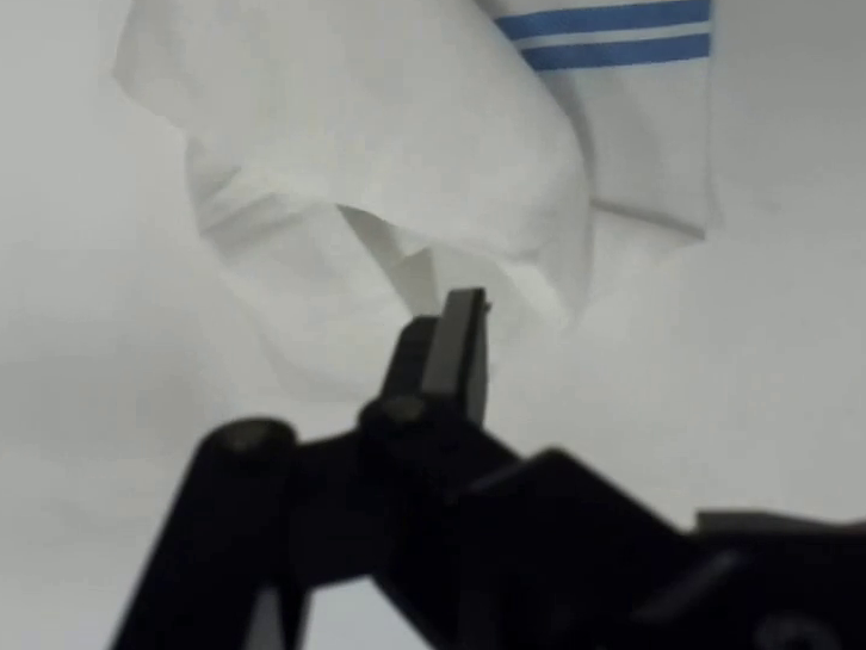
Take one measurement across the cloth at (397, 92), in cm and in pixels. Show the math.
Physical span ≈ 22.7 cm
Edges: (126, 91), (703, 95)
Apparent span = √((703 - 126)² + (95 - 91)²) = 577 px
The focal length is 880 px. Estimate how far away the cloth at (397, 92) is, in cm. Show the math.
Distance from the camera = focal length × physical span / apparent span = 880 × 22.7 / 577 = 34.6 cm
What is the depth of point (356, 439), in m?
0.117
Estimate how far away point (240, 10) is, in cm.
33.3
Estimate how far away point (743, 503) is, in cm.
42.9
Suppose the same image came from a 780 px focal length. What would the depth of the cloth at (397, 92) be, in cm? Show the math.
Distance from the camera = focal length × physical span / apparent span = 780 × 22.7 / 577 = 30.7 cm
